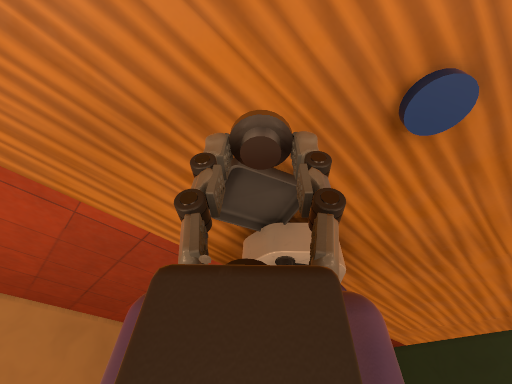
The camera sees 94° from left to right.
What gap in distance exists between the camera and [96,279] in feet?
7.804

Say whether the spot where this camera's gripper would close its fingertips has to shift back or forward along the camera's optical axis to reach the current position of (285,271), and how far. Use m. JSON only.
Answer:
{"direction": "back", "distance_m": 0.091}

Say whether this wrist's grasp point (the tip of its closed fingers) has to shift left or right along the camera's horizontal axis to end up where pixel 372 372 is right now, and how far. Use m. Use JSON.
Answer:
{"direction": "right", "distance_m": 0.020}

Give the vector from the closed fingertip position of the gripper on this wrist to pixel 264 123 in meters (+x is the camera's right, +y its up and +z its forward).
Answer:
(0.002, 0.018, -0.006)

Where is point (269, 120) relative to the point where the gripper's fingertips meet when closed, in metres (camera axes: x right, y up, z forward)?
(0.004, 0.019, -0.007)

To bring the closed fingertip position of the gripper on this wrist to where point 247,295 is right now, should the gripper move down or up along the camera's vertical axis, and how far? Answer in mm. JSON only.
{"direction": "down", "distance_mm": 34}

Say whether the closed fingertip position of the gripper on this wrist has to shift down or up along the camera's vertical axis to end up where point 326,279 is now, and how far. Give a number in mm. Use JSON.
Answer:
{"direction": "down", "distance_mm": 32}

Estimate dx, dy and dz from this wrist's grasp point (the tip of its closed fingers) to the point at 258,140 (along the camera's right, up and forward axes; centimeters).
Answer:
(-0.1, 0.8, -0.9)

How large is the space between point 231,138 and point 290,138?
0.106 feet

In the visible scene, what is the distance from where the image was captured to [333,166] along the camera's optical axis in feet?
0.883

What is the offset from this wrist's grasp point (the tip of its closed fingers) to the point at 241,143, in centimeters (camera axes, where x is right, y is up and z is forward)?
(-1.0, 0.8, -0.2)

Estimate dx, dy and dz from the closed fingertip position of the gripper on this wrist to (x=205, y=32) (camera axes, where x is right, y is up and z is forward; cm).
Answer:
(-4.1, 10.4, 5.2)

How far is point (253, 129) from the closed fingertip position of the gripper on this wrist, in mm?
16

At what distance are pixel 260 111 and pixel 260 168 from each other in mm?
30

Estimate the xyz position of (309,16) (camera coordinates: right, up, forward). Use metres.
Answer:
(0.039, 0.128, 0.172)

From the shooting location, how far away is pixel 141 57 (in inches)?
7.69

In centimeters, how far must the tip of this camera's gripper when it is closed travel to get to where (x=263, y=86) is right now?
10.9

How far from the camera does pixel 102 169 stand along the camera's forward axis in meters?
0.284

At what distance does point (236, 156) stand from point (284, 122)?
0.034 m

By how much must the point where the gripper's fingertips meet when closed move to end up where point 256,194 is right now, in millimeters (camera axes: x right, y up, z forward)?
(-2, -21, 172)
